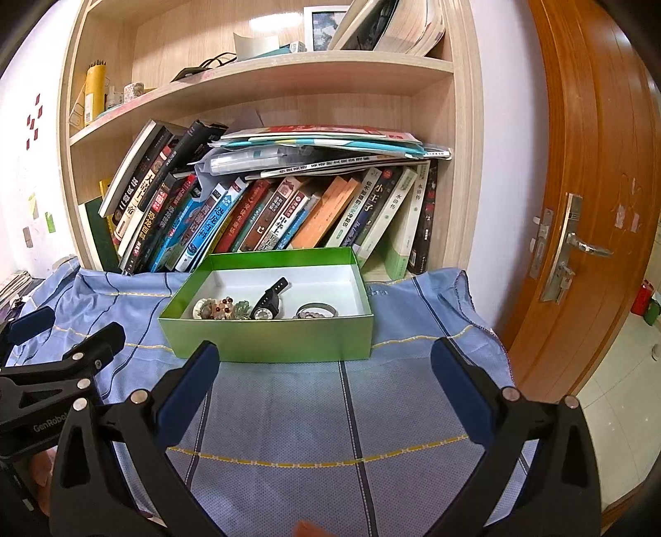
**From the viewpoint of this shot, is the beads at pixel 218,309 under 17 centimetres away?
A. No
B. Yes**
A

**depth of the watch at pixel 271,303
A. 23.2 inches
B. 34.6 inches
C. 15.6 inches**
C

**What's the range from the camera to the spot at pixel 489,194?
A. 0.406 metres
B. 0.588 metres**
A

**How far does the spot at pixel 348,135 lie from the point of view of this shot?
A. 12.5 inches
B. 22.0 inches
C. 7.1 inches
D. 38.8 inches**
A

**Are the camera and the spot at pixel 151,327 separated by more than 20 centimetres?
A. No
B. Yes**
B

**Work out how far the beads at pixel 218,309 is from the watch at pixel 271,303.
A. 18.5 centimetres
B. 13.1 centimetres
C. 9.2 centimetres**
C

